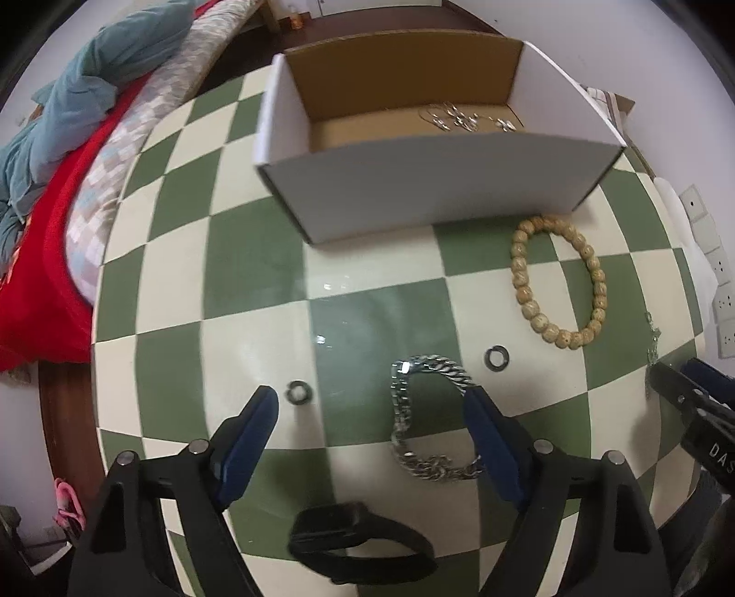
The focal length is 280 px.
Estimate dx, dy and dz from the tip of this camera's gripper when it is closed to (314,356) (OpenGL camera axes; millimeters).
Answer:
(-29, 11, -16)

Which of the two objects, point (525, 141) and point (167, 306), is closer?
point (525, 141)

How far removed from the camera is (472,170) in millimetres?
110

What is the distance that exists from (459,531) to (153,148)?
1.517 feet

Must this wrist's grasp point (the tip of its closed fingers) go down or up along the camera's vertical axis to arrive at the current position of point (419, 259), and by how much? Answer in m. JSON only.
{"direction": "up", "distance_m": 0.064}

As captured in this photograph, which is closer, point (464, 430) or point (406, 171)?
point (406, 171)

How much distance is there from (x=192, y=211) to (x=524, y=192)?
0.233 meters

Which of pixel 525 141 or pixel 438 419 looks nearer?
pixel 525 141

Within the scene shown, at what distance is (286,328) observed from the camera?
0.152 metres

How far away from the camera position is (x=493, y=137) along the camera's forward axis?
0.089 m

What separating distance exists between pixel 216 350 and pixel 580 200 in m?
0.249

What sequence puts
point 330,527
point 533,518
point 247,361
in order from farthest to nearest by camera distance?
1. point 247,361
2. point 330,527
3. point 533,518

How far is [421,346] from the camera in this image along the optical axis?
0.142 m

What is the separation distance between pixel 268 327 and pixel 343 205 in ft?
0.261

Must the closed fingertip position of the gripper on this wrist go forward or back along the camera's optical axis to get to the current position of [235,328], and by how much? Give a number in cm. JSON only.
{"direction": "forward", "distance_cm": 2.5}

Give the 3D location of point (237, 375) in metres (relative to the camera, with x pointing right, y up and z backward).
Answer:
(-0.077, -0.037, -0.149)

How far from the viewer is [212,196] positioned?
0.183m

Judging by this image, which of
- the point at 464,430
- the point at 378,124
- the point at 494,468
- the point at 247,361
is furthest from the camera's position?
the point at 378,124

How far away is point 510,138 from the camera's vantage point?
0.089m

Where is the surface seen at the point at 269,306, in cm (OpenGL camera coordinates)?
(-5.8, 0.3, -15.6)

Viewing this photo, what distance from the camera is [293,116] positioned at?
137 millimetres

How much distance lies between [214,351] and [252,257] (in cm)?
6.3

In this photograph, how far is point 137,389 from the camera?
6.07 inches

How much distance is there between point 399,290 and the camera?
5.88 inches

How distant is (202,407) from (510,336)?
18.6cm

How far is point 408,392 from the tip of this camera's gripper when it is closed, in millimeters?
22

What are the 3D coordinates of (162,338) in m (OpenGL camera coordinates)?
(-0.147, -0.019, -0.160)
